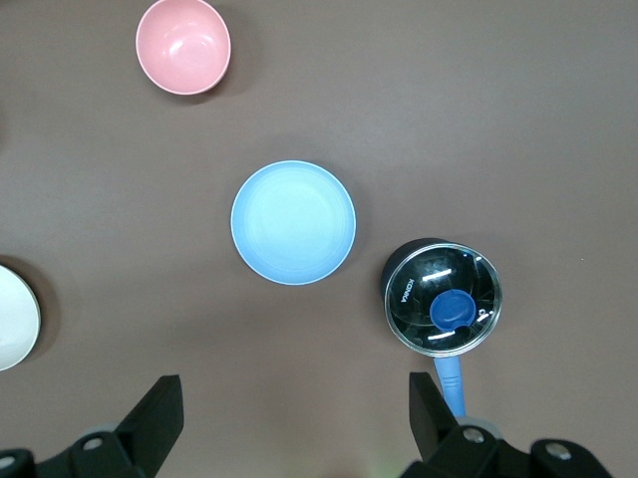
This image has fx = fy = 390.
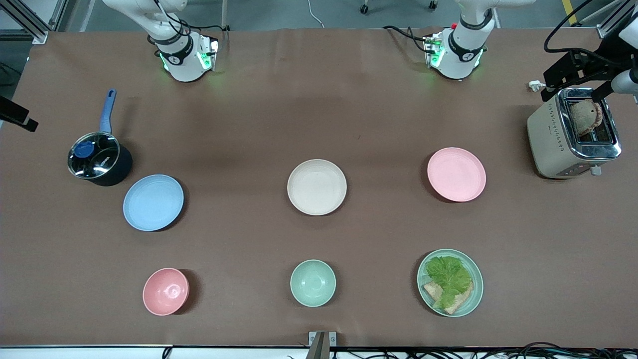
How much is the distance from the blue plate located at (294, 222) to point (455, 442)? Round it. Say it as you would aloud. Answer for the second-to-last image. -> Fifty-six centimetres.
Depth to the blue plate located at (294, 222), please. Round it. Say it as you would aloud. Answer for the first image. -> Sixty-five centimetres.
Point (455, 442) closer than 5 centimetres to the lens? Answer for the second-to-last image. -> No.
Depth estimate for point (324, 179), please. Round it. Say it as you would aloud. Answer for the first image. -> Sixty-three centimetres.
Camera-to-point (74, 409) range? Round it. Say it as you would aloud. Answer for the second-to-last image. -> Seventy centimetres.
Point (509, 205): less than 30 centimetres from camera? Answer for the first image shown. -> No.
